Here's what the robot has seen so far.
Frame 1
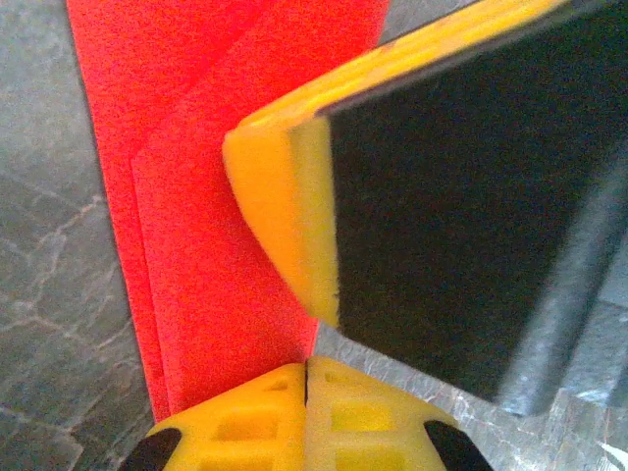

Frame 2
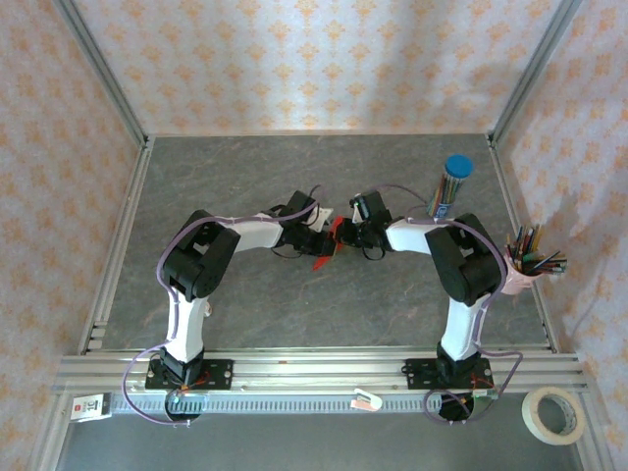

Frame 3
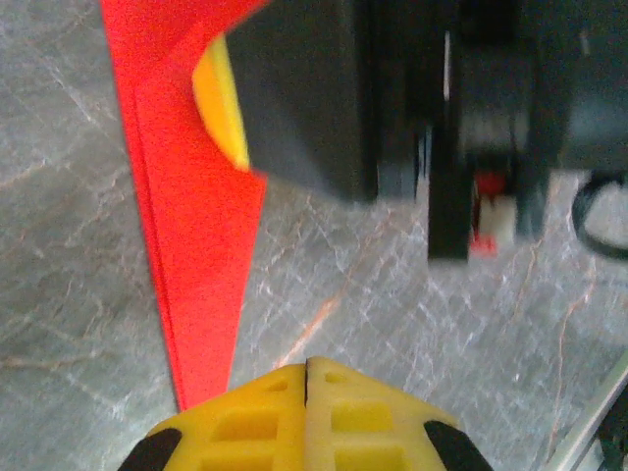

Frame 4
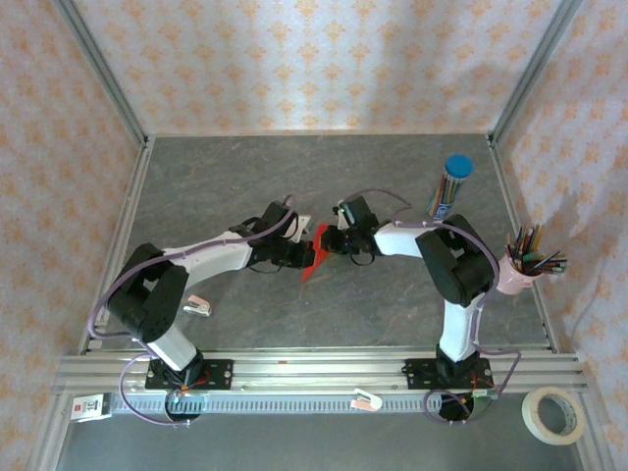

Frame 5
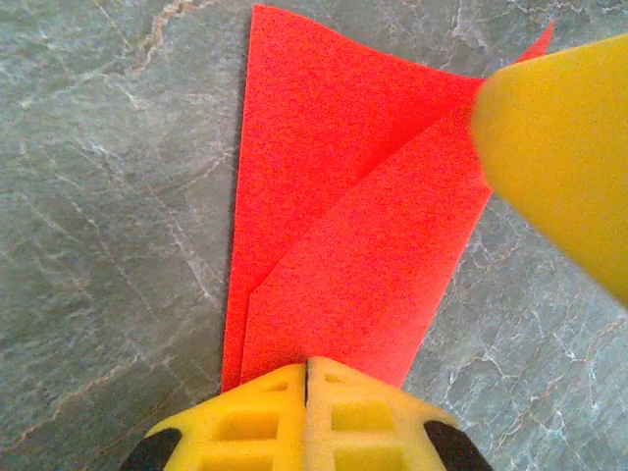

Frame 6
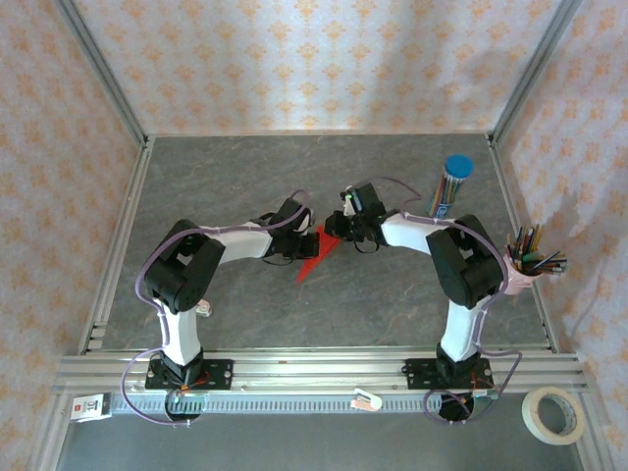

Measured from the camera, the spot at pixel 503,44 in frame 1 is 0.03 meters away.
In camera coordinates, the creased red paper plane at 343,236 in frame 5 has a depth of 0.09 meters.
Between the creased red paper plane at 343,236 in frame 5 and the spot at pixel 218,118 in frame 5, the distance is 0.04 meters.
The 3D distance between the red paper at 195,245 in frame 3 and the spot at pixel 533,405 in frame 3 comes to 0.25 meters.
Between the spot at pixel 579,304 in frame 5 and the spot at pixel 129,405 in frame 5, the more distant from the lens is the spot at pixel 579,304 in frame 5.
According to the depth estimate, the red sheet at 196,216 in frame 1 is 0.08 meters from the camera.
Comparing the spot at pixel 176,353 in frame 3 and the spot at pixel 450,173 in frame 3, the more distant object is the spot at pixel 176,353 in frame 3.
